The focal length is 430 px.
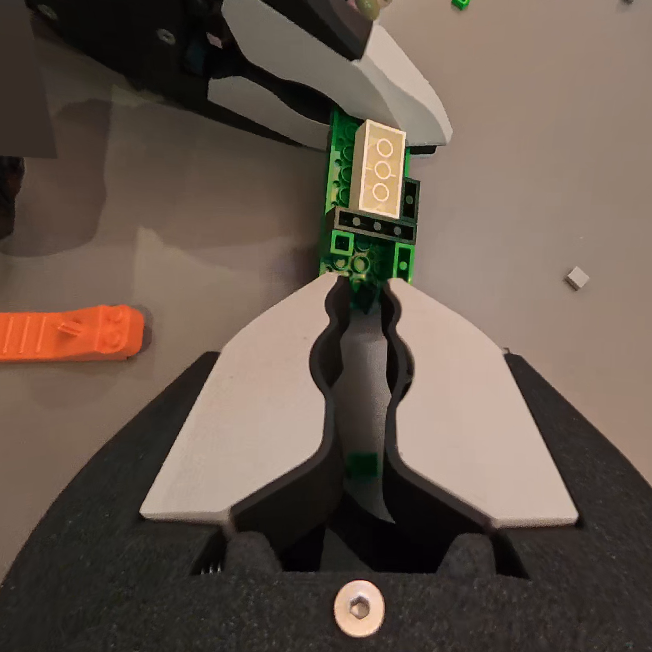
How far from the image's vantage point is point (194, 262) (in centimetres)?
16.6

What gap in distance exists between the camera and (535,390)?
3.23 inches

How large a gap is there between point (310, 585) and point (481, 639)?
20 mm

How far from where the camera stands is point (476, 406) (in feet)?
0.262

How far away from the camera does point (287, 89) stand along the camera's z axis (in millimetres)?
158

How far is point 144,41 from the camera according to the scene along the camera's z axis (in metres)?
0.144

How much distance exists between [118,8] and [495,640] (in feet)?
0.579

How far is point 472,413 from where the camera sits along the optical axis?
0.078 m

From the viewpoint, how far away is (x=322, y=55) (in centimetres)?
12.8

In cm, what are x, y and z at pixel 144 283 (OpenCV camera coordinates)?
(-6.4, -1.6, 16.1)

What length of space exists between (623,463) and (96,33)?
192mm

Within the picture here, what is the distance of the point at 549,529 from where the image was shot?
6.0 centimetres

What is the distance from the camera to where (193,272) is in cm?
16.4

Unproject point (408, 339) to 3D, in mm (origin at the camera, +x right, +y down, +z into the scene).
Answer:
(19, 3, 97)

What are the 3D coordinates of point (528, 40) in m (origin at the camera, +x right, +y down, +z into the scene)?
(0.118, -0.165, 0.232)

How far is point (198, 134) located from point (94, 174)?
44mm
